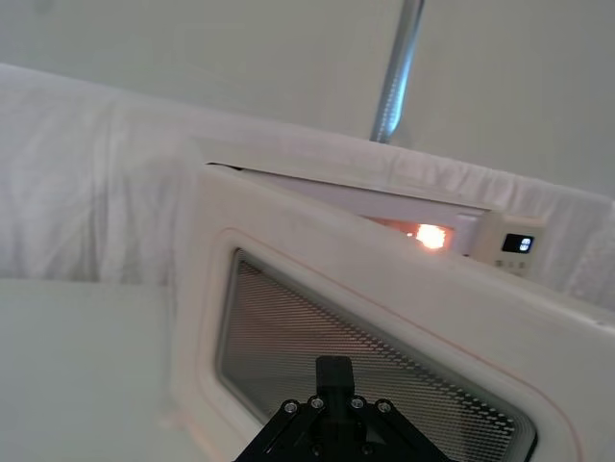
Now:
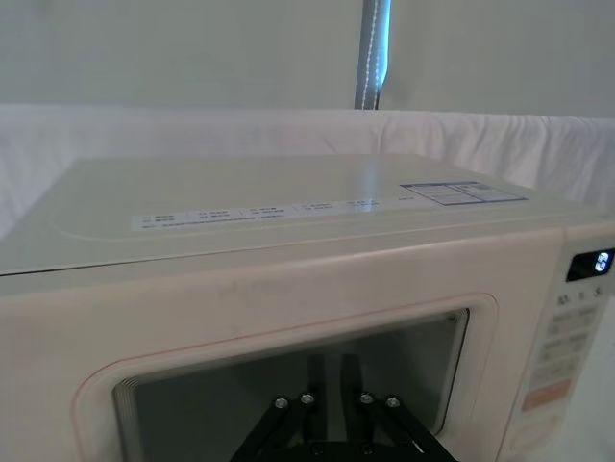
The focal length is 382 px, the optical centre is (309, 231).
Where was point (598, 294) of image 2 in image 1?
[522, 266]
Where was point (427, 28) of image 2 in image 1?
[433, 94]
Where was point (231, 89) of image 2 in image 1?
[277, 112]
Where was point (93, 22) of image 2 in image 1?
[187, 44]
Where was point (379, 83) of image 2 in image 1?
[391, 129]
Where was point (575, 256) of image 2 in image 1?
[508, 234]
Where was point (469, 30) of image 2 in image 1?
[465, 102]
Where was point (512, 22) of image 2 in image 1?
[498, 102]
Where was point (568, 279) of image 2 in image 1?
[503, 249]
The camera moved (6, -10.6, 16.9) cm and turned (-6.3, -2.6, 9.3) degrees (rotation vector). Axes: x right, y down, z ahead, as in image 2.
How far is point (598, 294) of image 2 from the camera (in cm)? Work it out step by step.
In image 1: (522, 266)
Lens distortion: small
Without the rotation = (522, 266) rotated by (6.3, 2.6, -9.3) degrees = (545, 187)
Parallax in y = 187 - 294 = -107 px
Pixels from centre = 187 - 231 = -44 px
Depth = (focal length × move down - pixels from centre × move ahead) / parallax = (382 × (-10.6) - (-44) × 16.9) / (-107) = (-4049.2 - (-743.6)) / (-107) = -3305.6 / (-107) = 30.9 cm
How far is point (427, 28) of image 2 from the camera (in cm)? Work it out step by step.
In image 1: (433, 94)
Lens distortion: small
Without the rotation = (433, 94) rotated by (6.3, 2.6, -9.3) degrees = (430, 21)
Parallax in y = 21 - 28 = -7 px, too small to triangulate
Depth ≈ 82.1 cm
